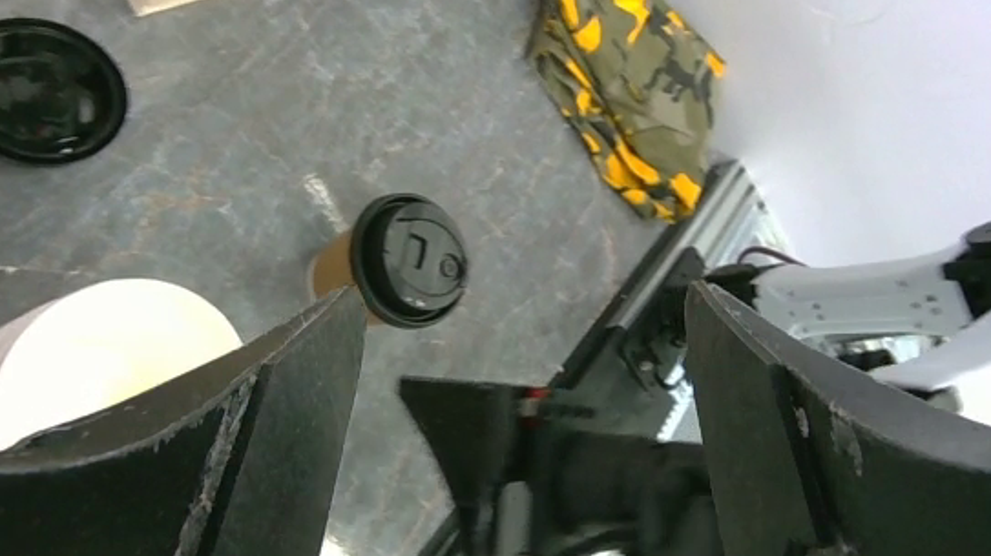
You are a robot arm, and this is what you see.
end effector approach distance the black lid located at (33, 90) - 23.9 cm
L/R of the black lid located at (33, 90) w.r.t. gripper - left
